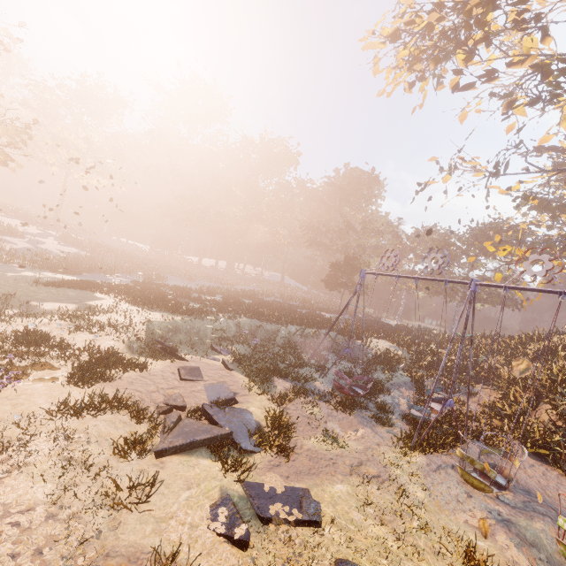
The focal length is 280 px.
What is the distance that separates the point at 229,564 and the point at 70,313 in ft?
53.5

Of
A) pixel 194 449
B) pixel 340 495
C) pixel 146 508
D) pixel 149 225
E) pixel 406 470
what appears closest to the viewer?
pixel 146 508

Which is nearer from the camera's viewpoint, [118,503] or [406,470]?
[118,503]

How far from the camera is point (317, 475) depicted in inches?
295

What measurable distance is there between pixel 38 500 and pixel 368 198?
5834 centimetres

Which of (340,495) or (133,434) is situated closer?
(340,495)

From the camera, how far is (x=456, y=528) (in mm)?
6980

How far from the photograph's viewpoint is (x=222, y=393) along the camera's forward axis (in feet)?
36.3

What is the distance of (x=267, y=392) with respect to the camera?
11.2 metres

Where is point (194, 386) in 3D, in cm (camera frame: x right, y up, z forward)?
(-353, -413, 1124)

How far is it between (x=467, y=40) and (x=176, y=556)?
2542 cm

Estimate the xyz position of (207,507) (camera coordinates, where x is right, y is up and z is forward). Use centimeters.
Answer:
(-156, -461, 582)

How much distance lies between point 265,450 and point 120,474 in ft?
11.8

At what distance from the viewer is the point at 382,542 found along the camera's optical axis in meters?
5.85

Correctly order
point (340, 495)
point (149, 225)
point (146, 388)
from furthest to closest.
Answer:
point (149, 225) > point (146, 388) > point (340, 495)

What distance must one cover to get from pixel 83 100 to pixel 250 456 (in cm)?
6054

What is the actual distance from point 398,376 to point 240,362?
993 cm

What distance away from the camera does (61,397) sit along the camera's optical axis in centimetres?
813

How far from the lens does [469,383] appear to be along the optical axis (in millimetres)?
10711

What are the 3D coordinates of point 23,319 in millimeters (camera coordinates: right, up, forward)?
(-12439, -1759, 13562)

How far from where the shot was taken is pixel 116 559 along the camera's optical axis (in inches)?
179

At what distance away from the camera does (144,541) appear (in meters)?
4.93

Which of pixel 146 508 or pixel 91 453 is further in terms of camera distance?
pixel 91 453
